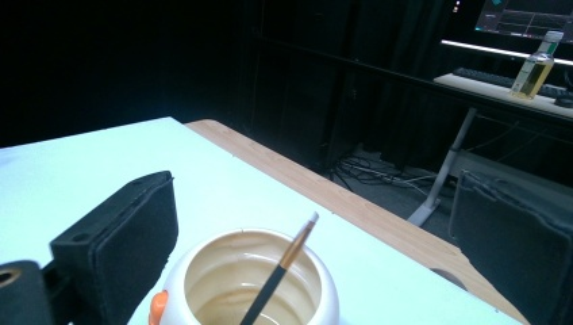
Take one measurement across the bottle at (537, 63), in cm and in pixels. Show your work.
Actual size ~ 7.4 cm
Edges: (528, 58), (549, 70)
Size in pixels = sqrt((549 - 528)**2 + (70 - 58)**2) = 24 px
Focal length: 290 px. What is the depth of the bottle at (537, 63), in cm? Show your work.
Depth = focal length * actual size / size in pixels = 290 * 7.4 / 24 = 89.4 cm
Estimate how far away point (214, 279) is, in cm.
21.1
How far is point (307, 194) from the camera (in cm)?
46.1
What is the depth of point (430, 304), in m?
0.292
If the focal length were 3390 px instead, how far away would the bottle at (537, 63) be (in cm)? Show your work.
Depth = focal length * actual size / size in pixels = 3390 * 7.4 / 24 = 1045.2 cm
